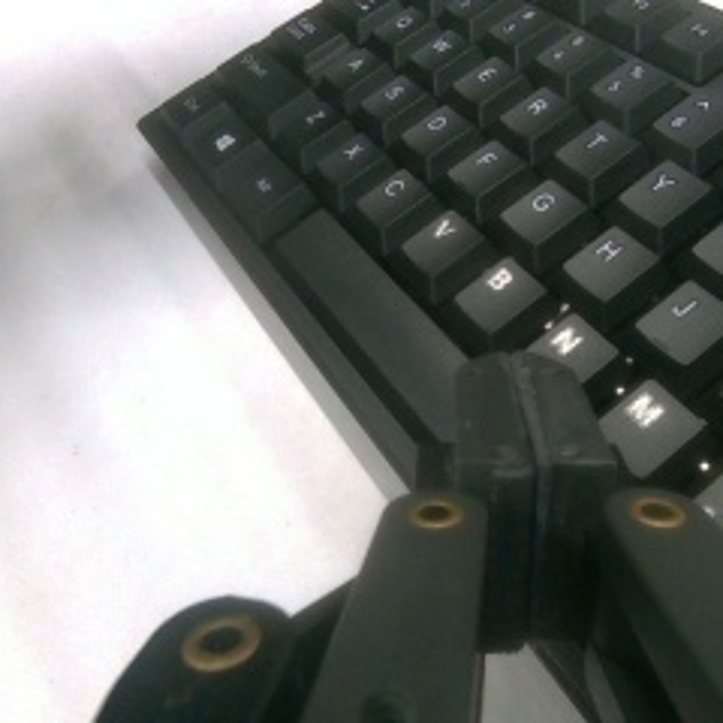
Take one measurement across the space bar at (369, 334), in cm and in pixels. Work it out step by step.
Real size ≈ 1.7 cm
Endpoints: (347, 354), (410, 299)
Apparent size = sqrt((410 - 347)^2 + (354 - 299)^2) = 84 px
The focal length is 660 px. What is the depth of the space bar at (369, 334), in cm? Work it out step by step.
Depth = focal length * real size / apparent size = 660 * 1.7 / 84 = 13.4 cm
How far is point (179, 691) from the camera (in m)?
0.050
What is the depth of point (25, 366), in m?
0.168
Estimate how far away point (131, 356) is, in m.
0.162
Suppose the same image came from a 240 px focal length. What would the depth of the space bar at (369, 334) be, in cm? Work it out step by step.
Depth = focal length * real size / apparent size = 240 * 1.7 / 84 = 4.9 cm
